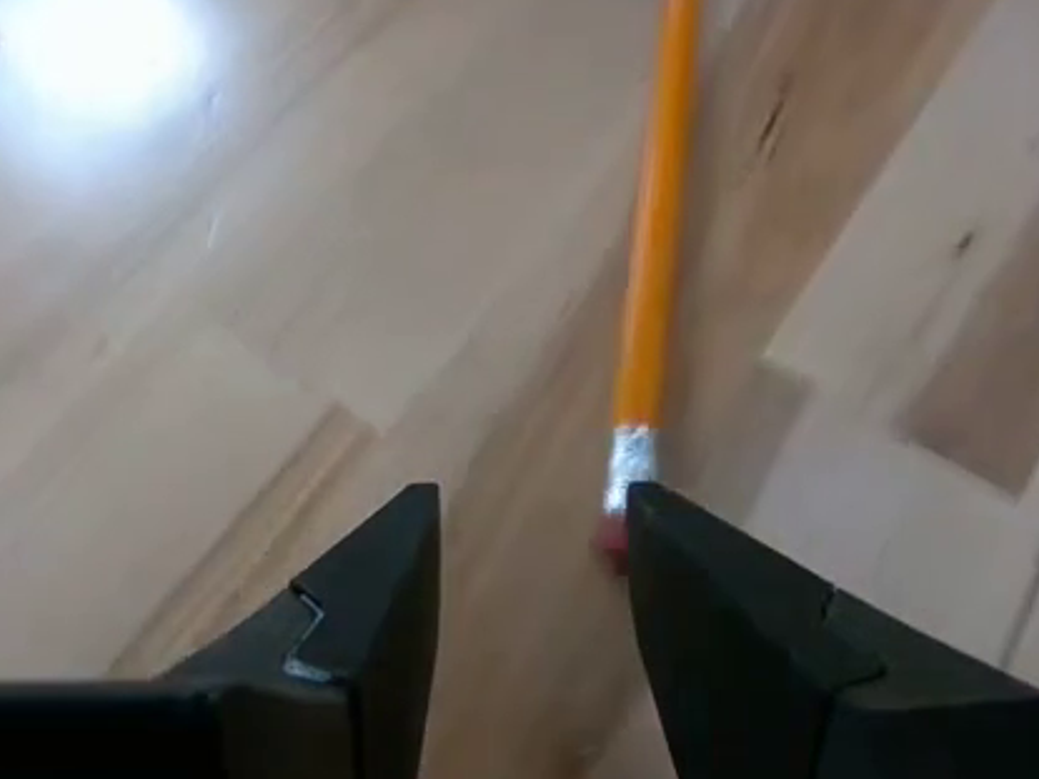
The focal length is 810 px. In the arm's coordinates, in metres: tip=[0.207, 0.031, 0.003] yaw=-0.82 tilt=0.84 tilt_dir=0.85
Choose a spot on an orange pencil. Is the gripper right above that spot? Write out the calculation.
Orange pencil: pixel (659, 199)
Spot straight below the gripper: (552, 571)
Gap right in the picture ≈ 0.024 m
Gap up in the picture ≈ 0.069 m
Picture right, in the arm's axes = (cos(yaw), sin(yaw)) = (cos(-0.82), sin(-0.82)) = (0.682, -0.731)
Picture up, in the arm's axes = (-sin(yaw), cos(yaw)) = (0.731, 0.682)
Move = gap right × picture right + gap up × picture up = 0.024 × (0.682, -0.731) + 0.069 × (0.731, 0.682) = (0.067, 0.030) m
Target = tip + move = (0.207, 0.031) + (0.067, 0.030) = (0.274, 0.061) m
Length of the move = √(0.067² + 0.030²) = 0.073 m
Lined up (within 0.02 m)? 0.073 ≥ 0.02, so no
